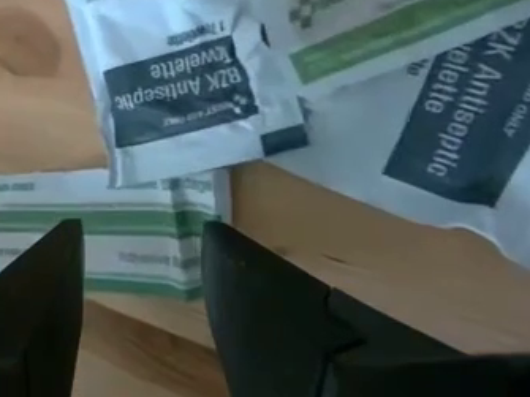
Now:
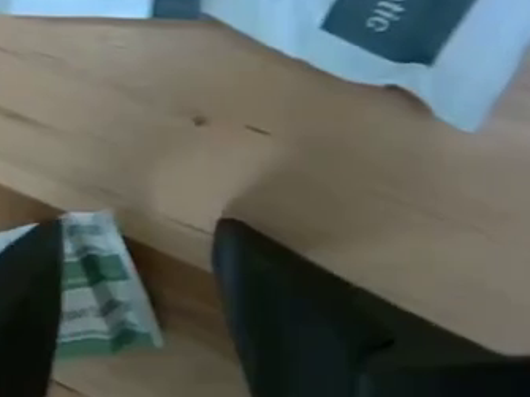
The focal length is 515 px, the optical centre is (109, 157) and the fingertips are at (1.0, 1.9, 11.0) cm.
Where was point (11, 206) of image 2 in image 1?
[119, 327]
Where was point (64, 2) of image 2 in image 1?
[179, 161]
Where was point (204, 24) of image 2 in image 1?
[279, 172]
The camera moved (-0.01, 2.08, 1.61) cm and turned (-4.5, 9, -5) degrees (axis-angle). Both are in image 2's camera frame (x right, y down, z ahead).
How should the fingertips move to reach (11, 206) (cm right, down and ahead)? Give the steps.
Same point in image 1: (119, 327)
Lens distortion: small
Corrected for the turn = (119, 327) rotated by (4.5, -9, 5) degrees = (25, 282)
Parallax in y = 282 - 206 = 76 px
Pixels from centre = 282 - 157 = 125 px
Depth = (focal length × move down - pixels from centre × move ahead) / parallax = (515 × 2.08 - 125 × 1.61) / 76 = (1071.2 - 201.25) / 76 = 869.95 / 76 = 11.4 cm
Right of the camera = (x - centre x) × depth / focal length = (11 - 109) × 11.4 / 515 = -2.2 cm
Down from the camera = (y - centre y) × depth / focal length = (206 - 157) × 11.4 / 515 = 1.1 cm
From the fingertips = (right, down, depth) - fingertips = (-2.2, 1.1, 11.4) - (1.0, 1.9, 11.0) = (-3.2, -0.8, 0.4) cm
Would the fingertips close on that exact spot? maybe
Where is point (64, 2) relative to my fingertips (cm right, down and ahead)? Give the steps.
Same point in image 1: (179, 161)
Lens distortion: small
Corrected for the turn = (179, 161) rotated by (4.5, -9, 5) degrees = (99, 123)
Parallax in y = 123 - 2 = 121 px
Pixels from centre = 123 - 157 = -34 px
Depth = (focal length × move down - pixels from centre × move ahead) / parallax = (515 × 2.08 - (-34) × 1.61) / 121 = (1071.2 - (-54.74)) / 121 = 1125.94 / 121 = 9.3 cm
Right of the camera = (x - centre x) × depth / focal length = (64 - 109) × 9.3 / 515 = -0.8 cm
Down from the camera = (y - centre y) × depth / focal length = (2 - 157) × 9.3 / 515 = -2.8 cm
From the fingertips = (right, down, depth) - fingertips = (-0.8, -2.8, 9.3) - (1.0, 1.9, 11.0) = (-1.8, -4.7, -1.7) cm
Would the fingertips close on that exact spot? no
